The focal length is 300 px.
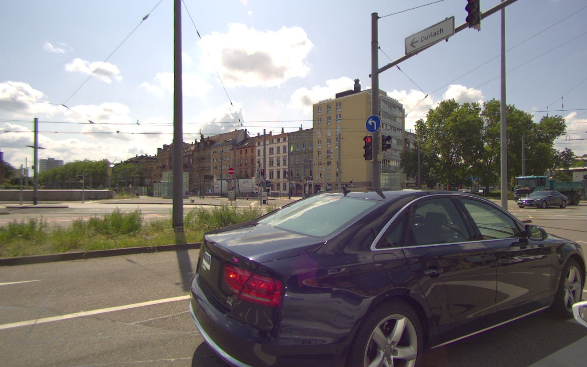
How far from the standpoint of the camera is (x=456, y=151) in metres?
65.0

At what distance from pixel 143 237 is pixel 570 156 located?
269ft

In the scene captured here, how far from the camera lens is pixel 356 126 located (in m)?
69.0

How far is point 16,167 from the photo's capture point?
27.0m

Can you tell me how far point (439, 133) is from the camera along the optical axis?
6526cm

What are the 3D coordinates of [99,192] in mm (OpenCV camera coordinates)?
(-28126, 885, 43060)

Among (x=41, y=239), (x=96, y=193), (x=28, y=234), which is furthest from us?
(x=96, y=193)

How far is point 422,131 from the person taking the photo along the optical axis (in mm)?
67819

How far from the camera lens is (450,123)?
187 ft

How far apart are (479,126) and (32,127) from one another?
232 feet

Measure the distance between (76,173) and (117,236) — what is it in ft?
116

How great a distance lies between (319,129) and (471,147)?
110 feet

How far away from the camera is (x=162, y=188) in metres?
50.6

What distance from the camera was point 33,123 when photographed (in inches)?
1008

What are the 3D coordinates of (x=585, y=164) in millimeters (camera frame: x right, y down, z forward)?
(72869, -5068, 75586)

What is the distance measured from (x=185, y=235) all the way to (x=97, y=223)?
2827 millimetres

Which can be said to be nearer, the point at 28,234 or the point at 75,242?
the point at 75,242

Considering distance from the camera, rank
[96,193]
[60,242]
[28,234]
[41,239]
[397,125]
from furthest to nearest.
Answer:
[397,125] → [96,193] → [28,234] → [41,239] → [60,242]

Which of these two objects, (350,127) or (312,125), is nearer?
(350,127)

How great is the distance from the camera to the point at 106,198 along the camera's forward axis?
122 feet

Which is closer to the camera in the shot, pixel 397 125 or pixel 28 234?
pixel 28 234

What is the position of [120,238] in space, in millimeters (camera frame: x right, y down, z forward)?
(-3931, 1131, 6757)

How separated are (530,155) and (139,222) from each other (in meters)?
74.3
